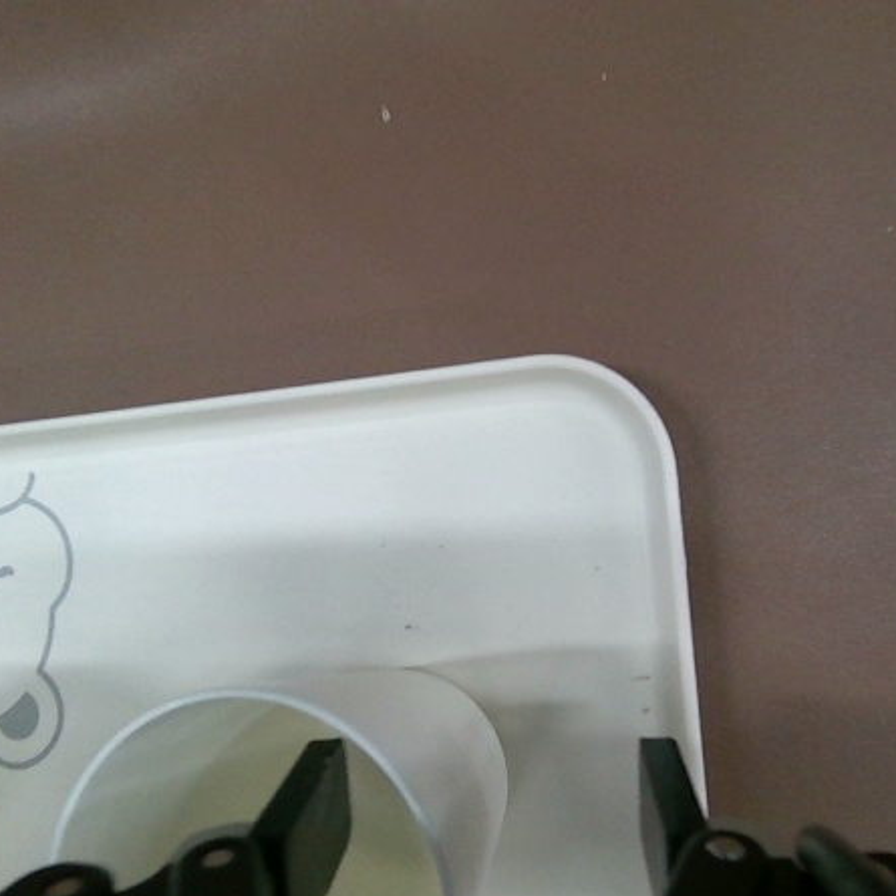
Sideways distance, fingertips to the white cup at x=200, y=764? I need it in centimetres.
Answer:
Left: 6.3 centimetres.
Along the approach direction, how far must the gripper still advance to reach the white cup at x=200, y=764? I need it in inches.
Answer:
0.2 inches.
